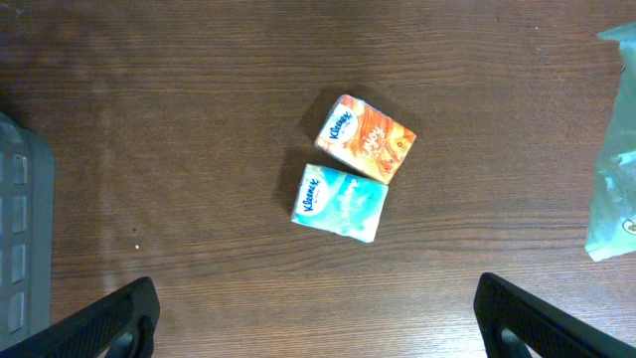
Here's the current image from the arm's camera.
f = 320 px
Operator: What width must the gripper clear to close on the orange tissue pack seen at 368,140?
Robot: About 7.6 centimeters across.
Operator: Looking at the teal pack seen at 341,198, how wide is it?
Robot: Maybe 5.0 centimeters.
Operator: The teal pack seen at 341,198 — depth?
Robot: Approximately 27.3 centimeters.
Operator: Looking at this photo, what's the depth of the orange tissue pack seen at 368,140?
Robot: The camera is 28.2 centimeters from the orange tissue pack seen at 368,140.
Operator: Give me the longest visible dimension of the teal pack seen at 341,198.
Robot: It's 7.2 centimeters long.
